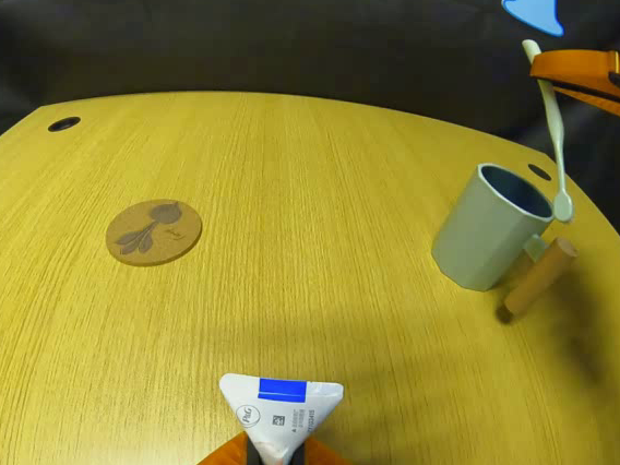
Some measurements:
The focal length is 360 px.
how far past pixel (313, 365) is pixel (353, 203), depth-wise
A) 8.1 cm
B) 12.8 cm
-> B) 12.8 cm
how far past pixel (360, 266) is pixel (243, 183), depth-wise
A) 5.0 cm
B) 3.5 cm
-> A) 5.0 cm
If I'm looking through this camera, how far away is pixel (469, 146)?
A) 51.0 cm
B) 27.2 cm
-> A) 51.0 cm
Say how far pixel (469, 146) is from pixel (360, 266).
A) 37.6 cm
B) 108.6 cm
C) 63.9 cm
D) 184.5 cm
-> A) 37.6 cm
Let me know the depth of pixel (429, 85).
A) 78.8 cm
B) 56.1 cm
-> B) 56.1 cm
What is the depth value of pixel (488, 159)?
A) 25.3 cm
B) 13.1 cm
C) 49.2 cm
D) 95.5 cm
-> C) 49.2 cm
